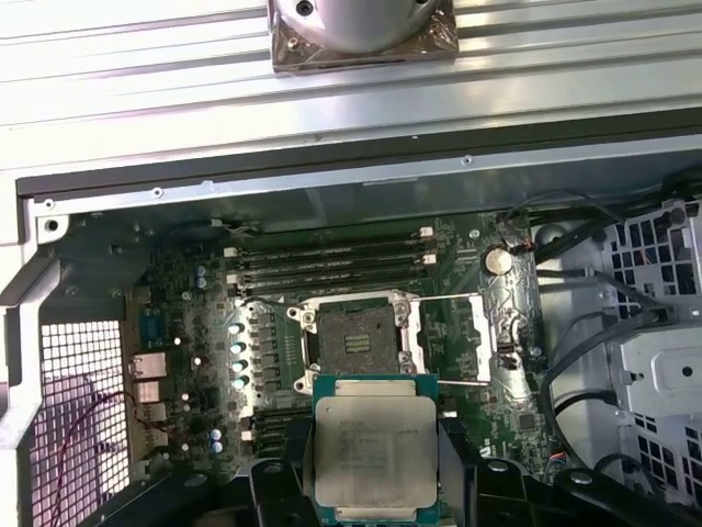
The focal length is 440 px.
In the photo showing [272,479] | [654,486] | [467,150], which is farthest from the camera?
[654,486]

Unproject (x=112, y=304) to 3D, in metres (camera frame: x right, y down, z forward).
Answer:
(-0.156, 0.024, 0.286)

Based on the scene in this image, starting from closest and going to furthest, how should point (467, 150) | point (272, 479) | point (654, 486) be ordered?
point (272, 479), point (467, 150), point (654, 486)

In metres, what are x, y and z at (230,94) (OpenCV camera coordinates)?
(-0.103, -0.152, 0.379)

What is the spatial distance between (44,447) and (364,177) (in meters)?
0.21

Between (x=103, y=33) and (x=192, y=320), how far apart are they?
271mm

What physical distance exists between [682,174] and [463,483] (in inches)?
10.62

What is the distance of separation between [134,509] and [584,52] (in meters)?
0.44

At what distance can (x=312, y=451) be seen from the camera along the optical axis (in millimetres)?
148

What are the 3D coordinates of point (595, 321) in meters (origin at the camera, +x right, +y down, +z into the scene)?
(0.196, 0.042, 0.344)

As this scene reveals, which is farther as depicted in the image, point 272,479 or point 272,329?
point 272,329

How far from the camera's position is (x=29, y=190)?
0.637 ft

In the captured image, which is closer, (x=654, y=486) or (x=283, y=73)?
(x=654, y=486)

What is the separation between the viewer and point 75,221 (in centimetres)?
20.7

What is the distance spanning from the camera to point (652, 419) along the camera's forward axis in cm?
31.1

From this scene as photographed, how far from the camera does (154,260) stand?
0.34 metres

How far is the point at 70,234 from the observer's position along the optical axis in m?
0.21

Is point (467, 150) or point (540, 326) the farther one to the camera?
point (540, 326)

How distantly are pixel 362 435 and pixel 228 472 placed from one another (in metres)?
0.22

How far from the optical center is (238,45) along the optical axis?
15.10 inches

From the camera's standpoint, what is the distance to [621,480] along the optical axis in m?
0.34

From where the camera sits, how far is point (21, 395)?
0.20m

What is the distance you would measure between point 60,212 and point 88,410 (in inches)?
5.06
